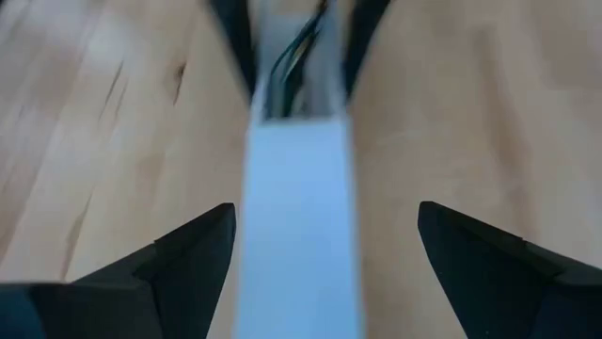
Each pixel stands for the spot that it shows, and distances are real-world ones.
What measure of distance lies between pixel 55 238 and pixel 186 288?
0.181 meters

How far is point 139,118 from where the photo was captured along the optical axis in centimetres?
22.3

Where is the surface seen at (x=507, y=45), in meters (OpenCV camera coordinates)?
(0.154, -0.092, 0.225)

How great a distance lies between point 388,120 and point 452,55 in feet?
0.247

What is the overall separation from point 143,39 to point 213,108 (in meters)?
0.098

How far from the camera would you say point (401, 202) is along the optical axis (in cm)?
18.6

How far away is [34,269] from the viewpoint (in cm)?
18.7

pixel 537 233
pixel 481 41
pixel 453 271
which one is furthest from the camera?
pixel 481 41

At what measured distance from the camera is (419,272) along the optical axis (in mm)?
171

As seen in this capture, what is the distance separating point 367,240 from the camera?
0.179 m

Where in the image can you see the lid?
(300, 226)

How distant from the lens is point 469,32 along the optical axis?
0.760 ft

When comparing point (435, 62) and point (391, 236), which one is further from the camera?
point (435, 62)

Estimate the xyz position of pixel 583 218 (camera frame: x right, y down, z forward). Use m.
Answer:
(0.164, 0.028, 0.176)

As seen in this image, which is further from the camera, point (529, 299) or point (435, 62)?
point (435, 62)

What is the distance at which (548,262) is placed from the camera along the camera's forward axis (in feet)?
0.215

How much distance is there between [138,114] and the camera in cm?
22.4

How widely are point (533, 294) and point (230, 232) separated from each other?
78 millimetres
